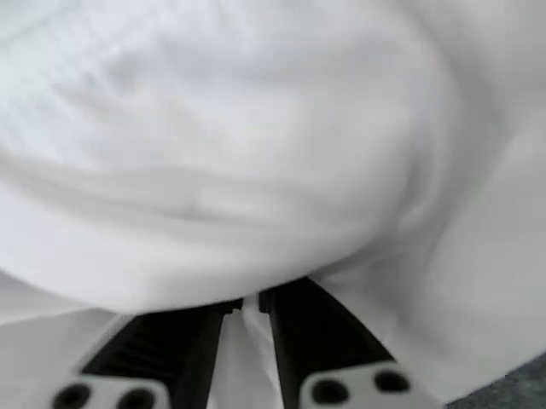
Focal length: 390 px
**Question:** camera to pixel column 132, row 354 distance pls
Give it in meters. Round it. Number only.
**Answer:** 0.09

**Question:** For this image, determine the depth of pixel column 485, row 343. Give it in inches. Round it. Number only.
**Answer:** 5

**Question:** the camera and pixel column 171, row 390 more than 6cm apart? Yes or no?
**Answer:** Yes

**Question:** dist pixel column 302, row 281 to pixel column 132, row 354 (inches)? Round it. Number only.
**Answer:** 2

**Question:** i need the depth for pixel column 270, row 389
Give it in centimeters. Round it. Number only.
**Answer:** 14

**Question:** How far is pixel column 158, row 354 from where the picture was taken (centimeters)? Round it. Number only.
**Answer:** 9

